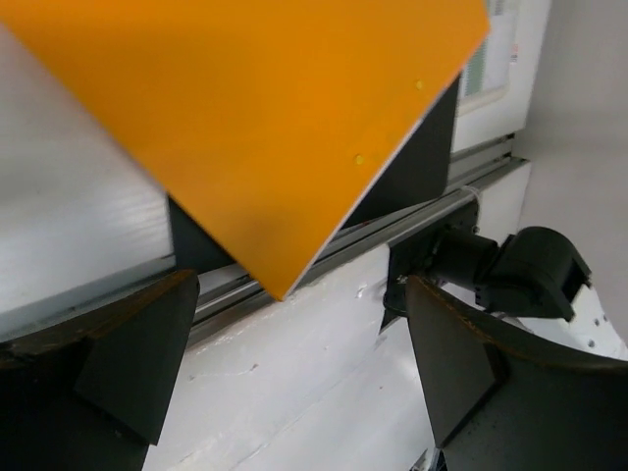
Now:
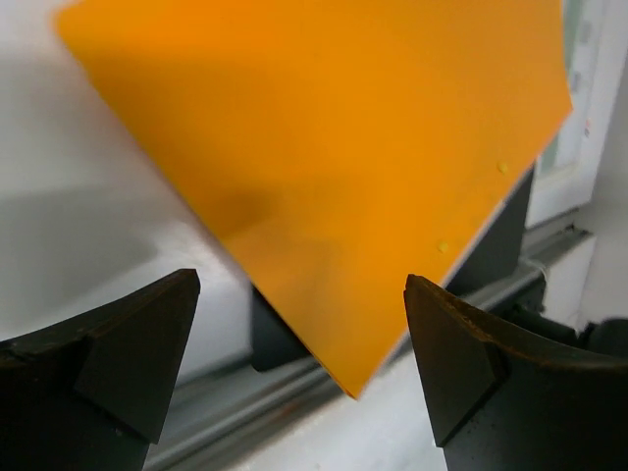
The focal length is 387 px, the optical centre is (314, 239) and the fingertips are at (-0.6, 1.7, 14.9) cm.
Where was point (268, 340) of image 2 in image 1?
[190, 248]
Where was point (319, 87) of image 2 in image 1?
out of view
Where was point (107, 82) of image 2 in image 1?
out of view
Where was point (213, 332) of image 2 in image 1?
[132, 238]
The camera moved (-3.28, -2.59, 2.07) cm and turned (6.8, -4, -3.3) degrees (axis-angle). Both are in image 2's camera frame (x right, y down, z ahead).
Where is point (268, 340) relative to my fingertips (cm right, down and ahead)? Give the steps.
Match in image 1: (190, 248)
Lens distortion: small
Without the rotation = (190, 248) rotated by (-6.8, 4, 3.3) degrees = (217, 287)
Parallax in y = 287 − 340 = -53 px
Pixels from centre = 287 − 239 = 48 px
Depth = (focal length × move down − pixels from centre × move ahead) ÷ parallax = (387 × (-2.59) − 48 × 2.07) ÷ (-53) = (-1002.33 − 99.36) ÷ (-53) = -1101.69 ÷ (-53) = 20.8 cm
Right of the camera = (x − centre x) × depth ÷ focal length = (268 − 314) × 20.8 ÷ 387 = -2.5 cm
Down from the camera = (y − centre y) × depth ÷ focal length = (340 − 239) × 20.8 ÷ 387 = 5.4 cm
Offset = (right, down, depth) − fingertips = (-2.5, 5.4, 20.8) − (-0.6, 1.7, 14.9) = (-1.9, 3.7, 5.9) cm
Would the fingertips close on that exact spot? no
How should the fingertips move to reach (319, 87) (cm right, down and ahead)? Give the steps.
Match in image 1: out of view, so can't triangulate
Depth ≈ 18.0 cm
Right of the camera = (x − centre x) × depth ÷ focal length = (319 − 314) × 18.0 ÷ 387 = 0.2 cm
Down from the camera = (y − centre y) × depth ÷ focal length = (87 − 239) × 18.0 ÷ 387 = -7.1 cm
Offset = (right, down, depth) − fingertips = (0.2, -7.1, 18.0) − (-0.6, 1.7, 14.9) = (0.8, -8.8, 3.1) cm
Would the fingertips close on that exact spot? no
